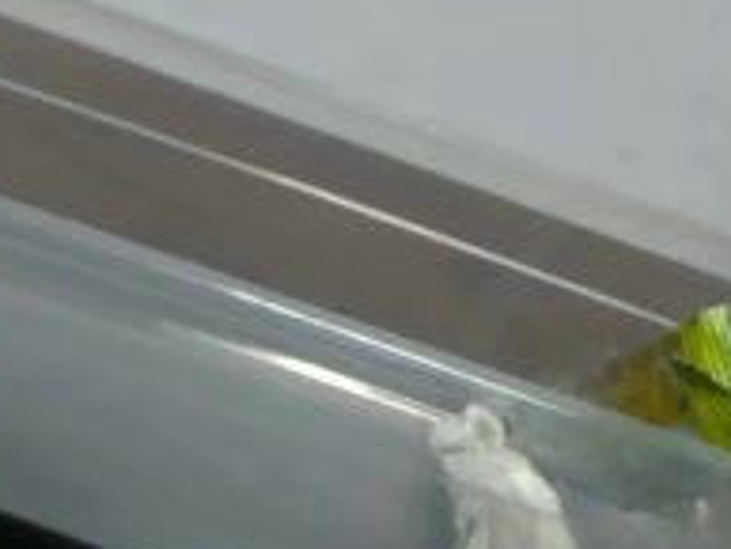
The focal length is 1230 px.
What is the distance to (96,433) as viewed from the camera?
29.5cm

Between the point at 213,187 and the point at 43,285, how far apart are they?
127 millimetres

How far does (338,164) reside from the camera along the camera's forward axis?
0.387 metres

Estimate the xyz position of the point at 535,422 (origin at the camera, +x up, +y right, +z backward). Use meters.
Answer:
(-0.033, 0.038, -0.267)

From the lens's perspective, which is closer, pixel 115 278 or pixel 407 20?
pixel 115 278

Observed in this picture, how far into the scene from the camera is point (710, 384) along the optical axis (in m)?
0.266

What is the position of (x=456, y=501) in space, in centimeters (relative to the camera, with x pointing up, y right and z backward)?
(-5.3, 2.1, -28.3)

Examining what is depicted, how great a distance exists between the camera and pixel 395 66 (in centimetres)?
59.1

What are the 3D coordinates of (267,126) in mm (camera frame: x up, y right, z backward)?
(45, -30, -387)

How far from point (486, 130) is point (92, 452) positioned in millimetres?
341

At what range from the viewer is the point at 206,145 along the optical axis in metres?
0.392

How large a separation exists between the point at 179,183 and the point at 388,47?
218mm

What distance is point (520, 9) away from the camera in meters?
0.569

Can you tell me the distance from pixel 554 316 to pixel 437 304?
0.038 meters

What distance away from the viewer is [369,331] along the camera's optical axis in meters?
0.267

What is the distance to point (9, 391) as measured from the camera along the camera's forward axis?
11.58 inches

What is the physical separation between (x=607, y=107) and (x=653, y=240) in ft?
0.714

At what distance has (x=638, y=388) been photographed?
0.930ft

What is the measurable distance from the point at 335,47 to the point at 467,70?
6.4 cm
